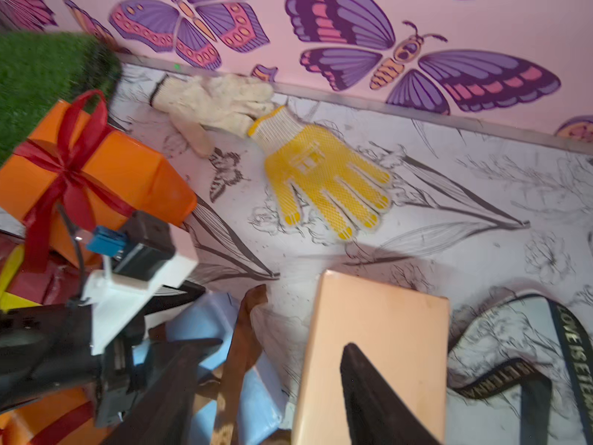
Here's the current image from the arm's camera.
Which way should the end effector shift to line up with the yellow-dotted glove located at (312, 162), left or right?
right
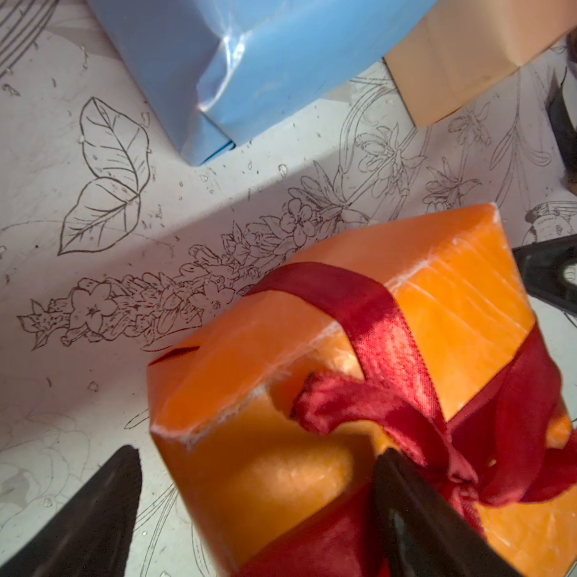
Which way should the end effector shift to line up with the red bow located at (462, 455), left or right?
right
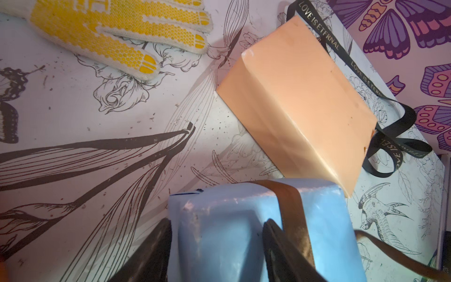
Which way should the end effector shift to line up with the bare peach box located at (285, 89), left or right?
right
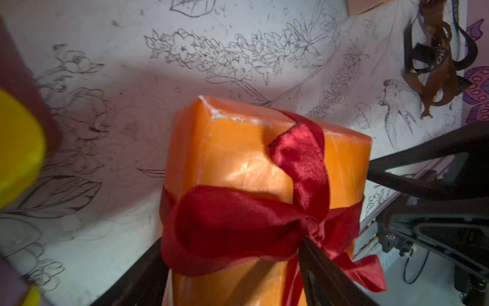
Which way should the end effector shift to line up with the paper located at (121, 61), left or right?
left
